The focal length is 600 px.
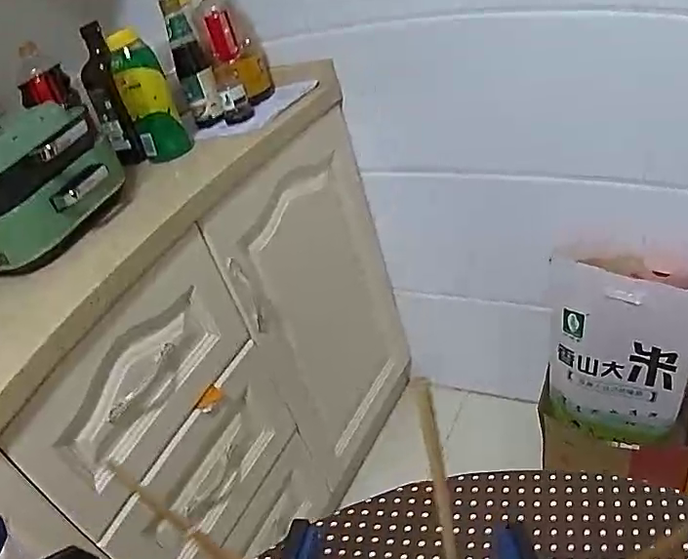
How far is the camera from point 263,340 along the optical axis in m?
0.946

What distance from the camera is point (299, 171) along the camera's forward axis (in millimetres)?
989

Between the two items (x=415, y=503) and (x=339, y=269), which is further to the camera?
(x=339, y=269)

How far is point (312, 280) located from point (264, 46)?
1.482ft

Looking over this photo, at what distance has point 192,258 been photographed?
0.799 metres

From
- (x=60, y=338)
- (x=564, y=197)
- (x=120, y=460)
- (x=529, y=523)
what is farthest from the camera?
(x=564, y=197)

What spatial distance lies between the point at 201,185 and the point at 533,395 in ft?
2.870

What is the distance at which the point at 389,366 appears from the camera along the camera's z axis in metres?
1.342

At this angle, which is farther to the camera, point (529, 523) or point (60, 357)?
point (60, 357)

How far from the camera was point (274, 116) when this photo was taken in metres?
0.955

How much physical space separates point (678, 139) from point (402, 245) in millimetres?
583

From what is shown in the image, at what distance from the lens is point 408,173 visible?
1091 millimetres

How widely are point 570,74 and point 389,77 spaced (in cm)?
30.3

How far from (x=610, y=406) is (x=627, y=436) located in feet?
0.268

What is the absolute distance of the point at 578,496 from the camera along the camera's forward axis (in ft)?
1.244

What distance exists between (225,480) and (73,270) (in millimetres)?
400

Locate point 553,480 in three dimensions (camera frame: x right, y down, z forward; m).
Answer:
(0.152, 0.143, 0.398)

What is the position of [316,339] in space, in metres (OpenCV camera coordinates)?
(-0.049, 0.108, 1.081)

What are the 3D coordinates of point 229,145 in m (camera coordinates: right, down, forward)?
(-0.177, -0.210, 0.909)

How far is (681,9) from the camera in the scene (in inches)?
26.70

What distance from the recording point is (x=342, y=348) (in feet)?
3.801

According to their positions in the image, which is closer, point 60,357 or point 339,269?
point 60,357

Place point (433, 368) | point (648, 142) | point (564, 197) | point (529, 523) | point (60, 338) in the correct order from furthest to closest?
point (433, 368), point (564, 197), point (648, 142), point (60, 338), point (529, 523)
